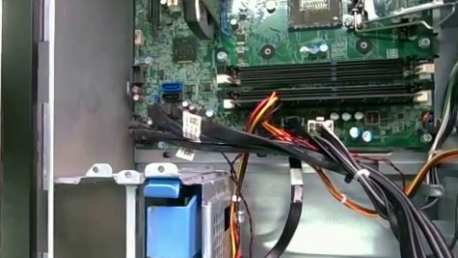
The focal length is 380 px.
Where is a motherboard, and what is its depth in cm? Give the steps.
Pixel: (258, 5)
Endpoints: (135, 32), (433, 32)
Span in the image = 433 - 135 = 298 px
Physical span ≈ 24.0 cm
Depth = focal length × physical span / span in the image = 380 × 24.0 / 298 = 30.6 cm
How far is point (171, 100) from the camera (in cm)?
32.9
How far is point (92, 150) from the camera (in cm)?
27.7
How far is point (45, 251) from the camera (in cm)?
19.4
